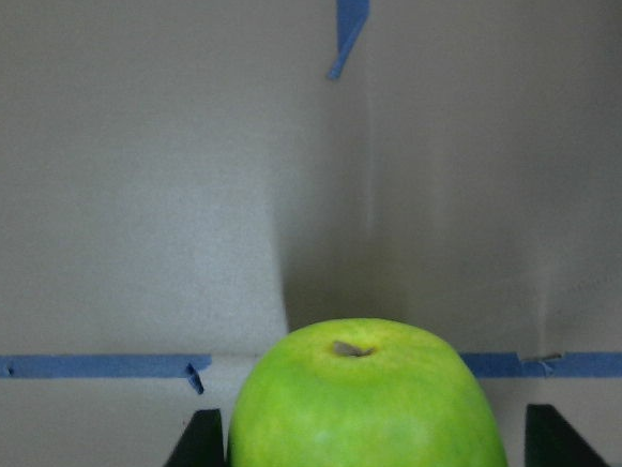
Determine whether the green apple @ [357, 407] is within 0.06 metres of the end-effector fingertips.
Yes
